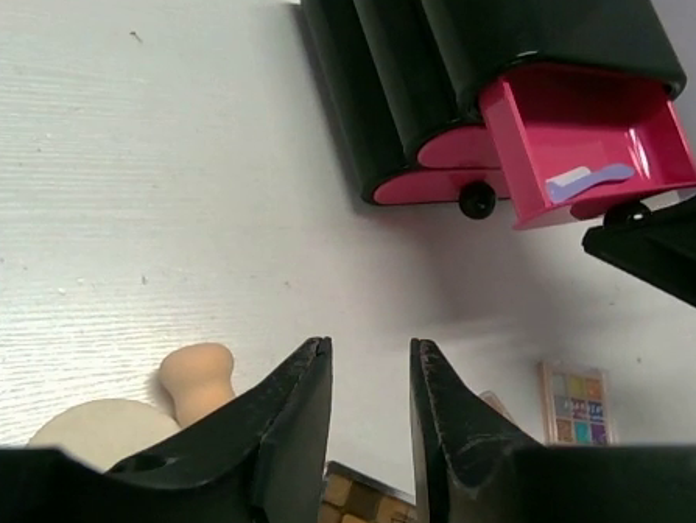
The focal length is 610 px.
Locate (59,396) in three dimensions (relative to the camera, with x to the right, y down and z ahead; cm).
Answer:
(-14.9, 7.0, 32.5)

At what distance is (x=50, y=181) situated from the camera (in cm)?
36.6

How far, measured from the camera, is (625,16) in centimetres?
38.7

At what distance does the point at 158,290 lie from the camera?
0.370 meters

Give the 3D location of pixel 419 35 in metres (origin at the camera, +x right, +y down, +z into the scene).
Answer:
(0.045, -0.141, 0.384)

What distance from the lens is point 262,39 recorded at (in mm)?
483

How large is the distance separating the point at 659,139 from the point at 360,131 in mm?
214

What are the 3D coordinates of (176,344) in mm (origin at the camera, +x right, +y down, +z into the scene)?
(-99, 49, 363)

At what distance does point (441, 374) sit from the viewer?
11.3 cm

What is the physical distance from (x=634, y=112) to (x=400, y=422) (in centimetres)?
27.6

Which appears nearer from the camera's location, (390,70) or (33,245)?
(33,245)

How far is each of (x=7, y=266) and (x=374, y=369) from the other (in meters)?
0.226

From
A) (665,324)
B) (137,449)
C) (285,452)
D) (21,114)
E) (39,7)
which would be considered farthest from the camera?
(665,324)

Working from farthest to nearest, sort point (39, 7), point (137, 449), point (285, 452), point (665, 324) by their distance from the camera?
point (665, 324), point (39, 7), point (137, 449), point (285, 452)

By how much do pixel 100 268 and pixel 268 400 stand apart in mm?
290

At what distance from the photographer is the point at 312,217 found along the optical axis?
44.1 centimetres

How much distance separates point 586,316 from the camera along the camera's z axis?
0.537 m

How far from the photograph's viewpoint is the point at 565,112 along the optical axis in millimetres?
405

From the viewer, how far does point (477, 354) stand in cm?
46.3

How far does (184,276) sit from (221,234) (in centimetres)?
3.9

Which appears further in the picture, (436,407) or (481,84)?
(481,84)

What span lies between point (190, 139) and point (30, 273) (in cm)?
13.5

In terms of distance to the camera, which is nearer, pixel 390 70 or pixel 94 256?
pixel 94 256
